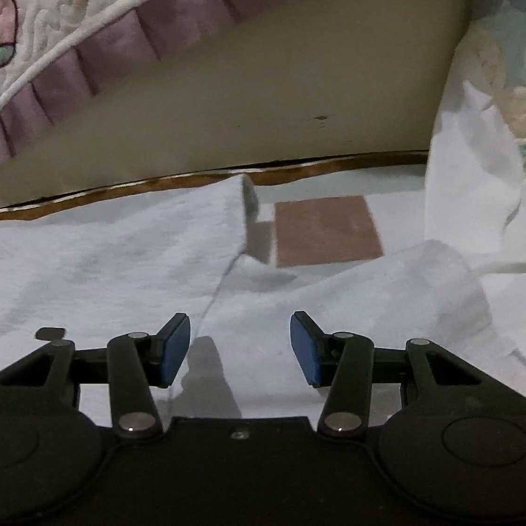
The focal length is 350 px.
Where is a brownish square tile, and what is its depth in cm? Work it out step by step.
Position in the image: (317, 231)
Edges: (276, 235), (374, 226)
Size in the image = √((374 - 276)² + (235 - 226)²) = 98 px
Real size ≈ 6.9 cm
Depth = focal length × real size / size in the image = 350 × 6.9 / 98 = 24.6 cm
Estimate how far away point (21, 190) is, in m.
0.332
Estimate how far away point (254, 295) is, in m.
0.204
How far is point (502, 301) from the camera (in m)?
0.157
